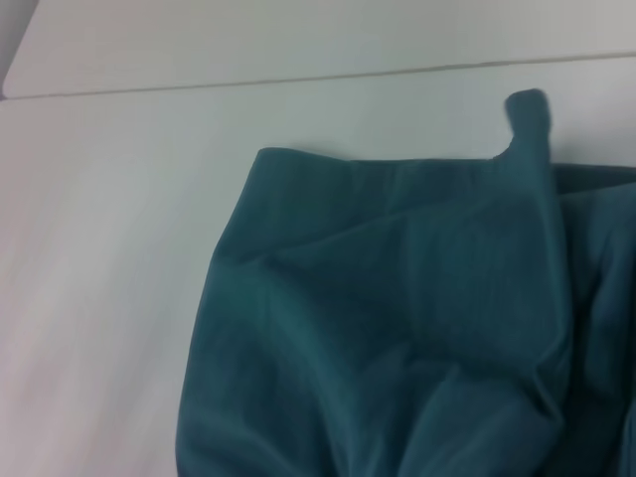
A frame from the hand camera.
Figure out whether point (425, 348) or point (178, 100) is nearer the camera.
Point (425, 348).

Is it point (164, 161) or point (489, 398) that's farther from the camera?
Point (164, 161).

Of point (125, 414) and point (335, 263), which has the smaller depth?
Point (335, 263).

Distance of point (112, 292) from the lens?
47.3 cm.

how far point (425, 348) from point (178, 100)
32.6 cm.

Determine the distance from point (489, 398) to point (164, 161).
33.7 cm.

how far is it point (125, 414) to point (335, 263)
18.7 cm.

